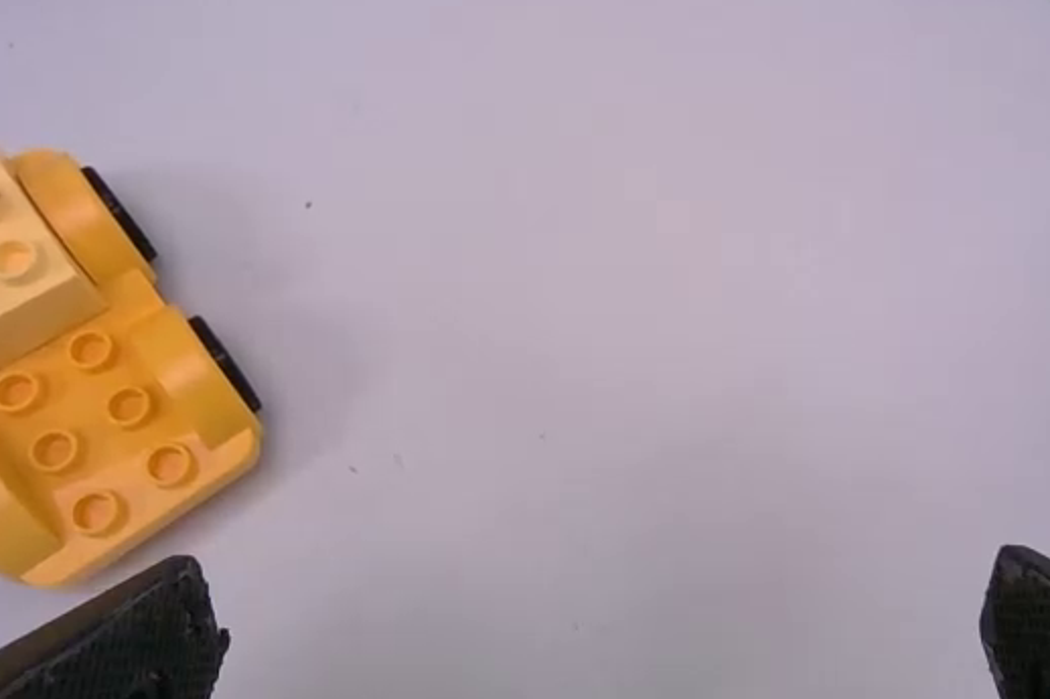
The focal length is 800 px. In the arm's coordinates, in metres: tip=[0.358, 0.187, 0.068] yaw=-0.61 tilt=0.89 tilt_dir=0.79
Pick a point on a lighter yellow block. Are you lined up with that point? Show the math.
Lighter yellow block: at (3, 274)
Where the gripper would land if lowered straight down: (510, 631)
Error right in the image ≈ -0.108 m
Error up in the image ≈ 0.064 m
Image right, in the arm's axes = (cos(yaw), sin(yaw)) = (cos(-0.61), sin(-0.61)) = (0.820, -0.573)
Image up, in the arm's axes = (-sin(yaw), cos(yaw)) = (0.573, 0.820)
Move = error right * image right + error up * image up = -0.108 * (0.820, -0.573) + 0.064 * (0.573, 0.820) = (-0.052, 0.114) m
Target = tip + move = (0.358, 0.187) + (-0.052, 0.114) = (0.306, 0.301) m
Length of the move = sqrt((-0.052)^2 + 0.114^2) = 0.125 m
Lined up (within 0.02 m)? 0.125 >= 0.02, so no
